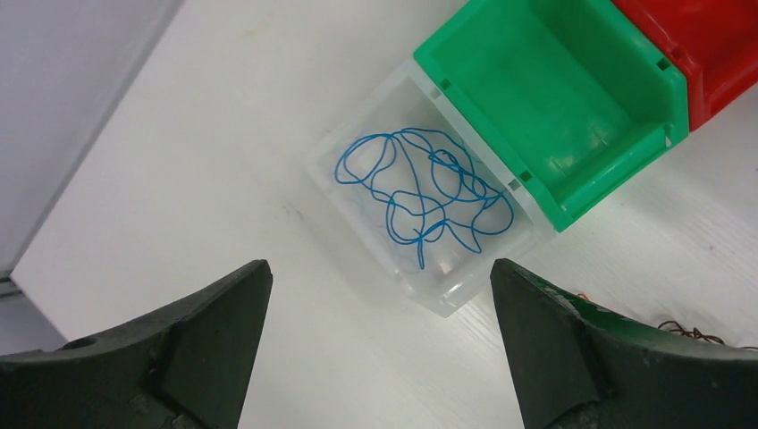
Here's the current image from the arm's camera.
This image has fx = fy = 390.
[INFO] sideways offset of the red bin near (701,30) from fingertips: 259 mm right.
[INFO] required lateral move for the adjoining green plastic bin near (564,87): Right.
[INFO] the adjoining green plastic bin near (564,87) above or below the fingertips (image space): Above.
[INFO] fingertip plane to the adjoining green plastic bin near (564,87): 217 mm.
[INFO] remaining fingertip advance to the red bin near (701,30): 230 mm.
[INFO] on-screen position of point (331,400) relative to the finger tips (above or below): Below.
